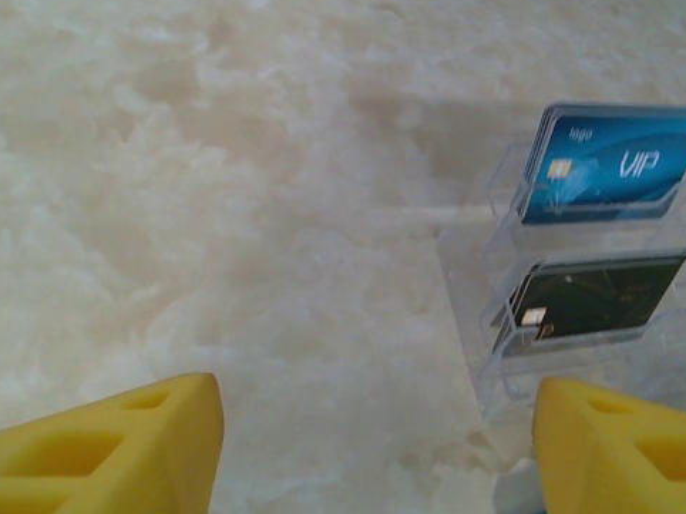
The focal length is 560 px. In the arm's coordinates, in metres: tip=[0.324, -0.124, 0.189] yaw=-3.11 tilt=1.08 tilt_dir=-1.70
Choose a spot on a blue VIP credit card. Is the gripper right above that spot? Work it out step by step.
Blue VIP credit card: pixel (605, 163)
Spot straight below the gripper: (255, 509)
Gap right in the image ~ 0.129 m
Gap up in the image ~ 0.134 m
Image right, in the arm's axes = (cos(yaw), sin(yaw)) = (cos(-3.11), sin(-3.11)) = (-1.000, -0.032)
Image up, in the arm's axes = (-sin(yaw), cos(yaw)) = (0.032, -1.000)
Move = gap right * image right + gap up * image up = 0.129 * (-1.000, -0.032) + 0.134 * (0.032, -1.000) = (-0.125, -0.138) m
Target = tip + move = (0.324, -0.124) + (-0.125, -0.138) = (0.199, -0.262) m
Distance to move = sqrt((-0.125)**2 + (-0.138)**2) = 0.186 m
Lined up (within 0.02 m)? 0.186 >= 0.02, so no
